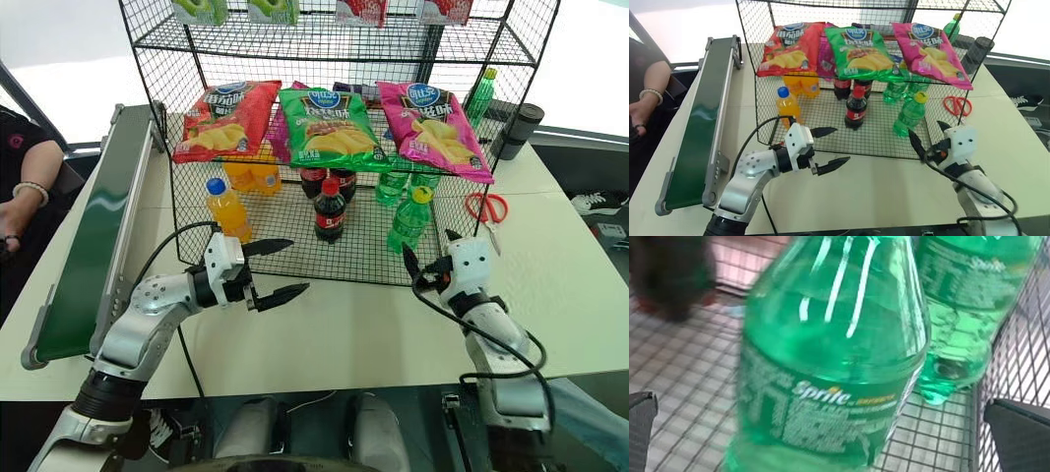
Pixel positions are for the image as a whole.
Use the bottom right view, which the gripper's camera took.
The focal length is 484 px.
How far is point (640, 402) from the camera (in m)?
0.093
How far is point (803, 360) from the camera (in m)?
0.145
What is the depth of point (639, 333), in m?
0.326
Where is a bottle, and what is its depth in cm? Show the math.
Pixel: (833, 350)
Edge pixels: (743, 324), (925, 348)
Size in the image = sqrt((925 - 743)**2 + (348 - 324)**2) = 184 px
Physical size ~ 5.9 cm
Distance = focal length * physical size / size in the image = 484 * 5.9 / 184 = 15.5 cm
